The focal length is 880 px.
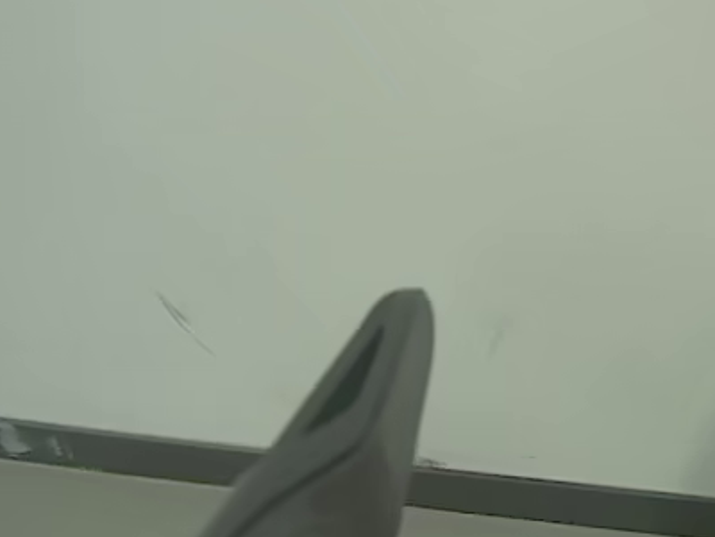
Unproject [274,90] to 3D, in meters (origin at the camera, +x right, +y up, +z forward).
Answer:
(-0.049, 0.114, 0.593)

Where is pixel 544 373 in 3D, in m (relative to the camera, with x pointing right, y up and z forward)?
(0.139, -0.078, 0.640)

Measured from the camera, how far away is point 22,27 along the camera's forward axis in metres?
0.64

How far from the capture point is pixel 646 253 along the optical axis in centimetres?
55.8

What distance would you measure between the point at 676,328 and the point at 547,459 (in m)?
0.17

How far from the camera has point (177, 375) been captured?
767 millimetres

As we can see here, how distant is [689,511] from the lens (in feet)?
2.17

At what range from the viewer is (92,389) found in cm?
81.1

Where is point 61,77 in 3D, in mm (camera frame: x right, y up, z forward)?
(-190, 126, 646)

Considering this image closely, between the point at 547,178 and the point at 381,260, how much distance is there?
5.52 inches

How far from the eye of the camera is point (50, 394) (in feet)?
2.73

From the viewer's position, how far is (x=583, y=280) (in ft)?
1.92

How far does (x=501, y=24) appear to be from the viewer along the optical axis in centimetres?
51.4

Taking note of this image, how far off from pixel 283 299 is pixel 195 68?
178 mm

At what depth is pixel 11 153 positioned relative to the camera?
698 millimetres
